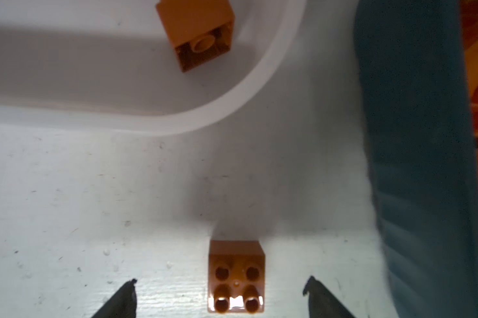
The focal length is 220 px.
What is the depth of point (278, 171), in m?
0.136
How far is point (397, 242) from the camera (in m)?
0.118
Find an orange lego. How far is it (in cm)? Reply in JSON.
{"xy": [197, 16], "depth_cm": 9.9}
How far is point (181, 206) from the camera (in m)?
0.136
